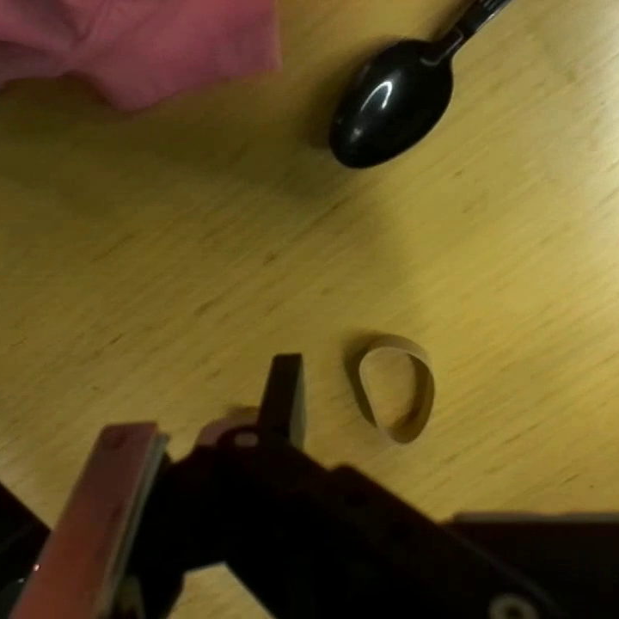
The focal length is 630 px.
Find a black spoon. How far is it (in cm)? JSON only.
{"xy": [394, 104], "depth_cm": 24.1}
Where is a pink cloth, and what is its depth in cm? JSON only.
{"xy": [153, 48], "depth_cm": 23.7}
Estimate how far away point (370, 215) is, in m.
0.269
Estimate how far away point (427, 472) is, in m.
0.305
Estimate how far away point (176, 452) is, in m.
0.307
